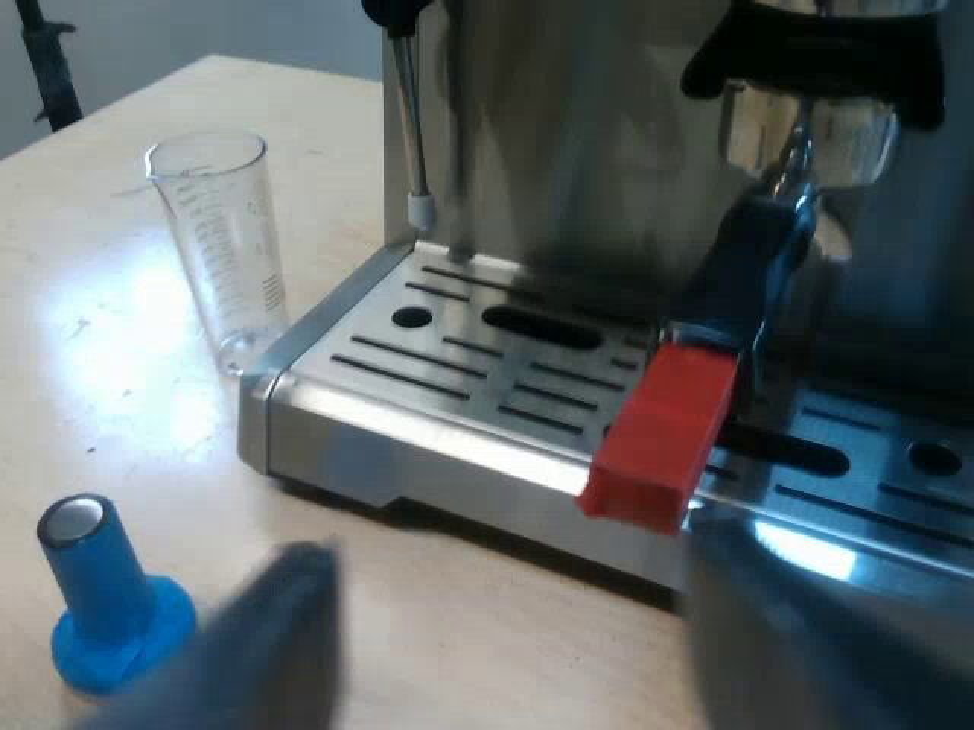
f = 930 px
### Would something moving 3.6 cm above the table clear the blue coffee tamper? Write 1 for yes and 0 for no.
0

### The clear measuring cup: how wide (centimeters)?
around 4.5 cm

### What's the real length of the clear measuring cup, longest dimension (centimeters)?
around 12.0 cm

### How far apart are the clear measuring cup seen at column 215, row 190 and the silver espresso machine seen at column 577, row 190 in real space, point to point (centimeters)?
around 16.0 cm

